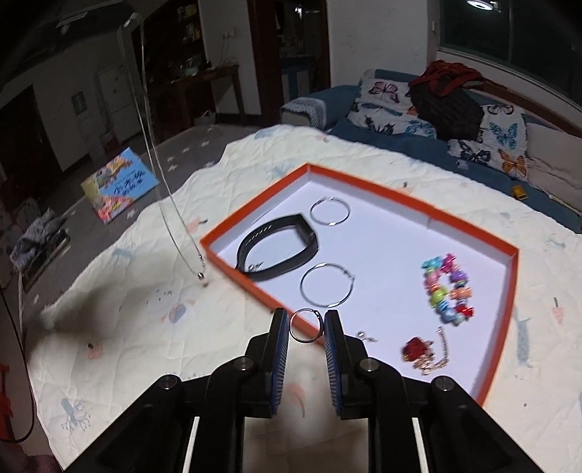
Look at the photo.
Input: Out of the orange tray at pixel (502, 245) and the picture book at pixel (119, 184), which one is the farther away?
Output: the picture book
Input: Report the depth value at the cream quilt at pixel (141, 335). In metres, please.
Output: approx. 0.181 m
Input: What is the distance between the camera and the red charm at pixel (417, 349)? In metres, please.
Output: approx. 0.141 m
